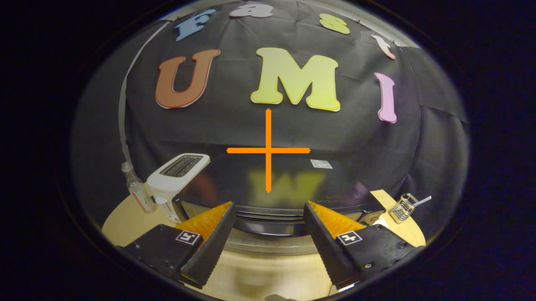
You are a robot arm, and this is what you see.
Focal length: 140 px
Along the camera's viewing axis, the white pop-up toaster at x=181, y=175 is 247 millimeters out.
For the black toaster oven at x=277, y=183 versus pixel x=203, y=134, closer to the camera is the black toaster oven at x=277, y=183.
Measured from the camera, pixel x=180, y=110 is 426 millimeters away.
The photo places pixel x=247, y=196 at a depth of 178 millimeters.
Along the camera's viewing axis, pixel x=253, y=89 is 445 millimeters out.
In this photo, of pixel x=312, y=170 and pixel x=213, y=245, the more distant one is pixel x=312, y=170.
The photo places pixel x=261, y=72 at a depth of 430 millimeters.
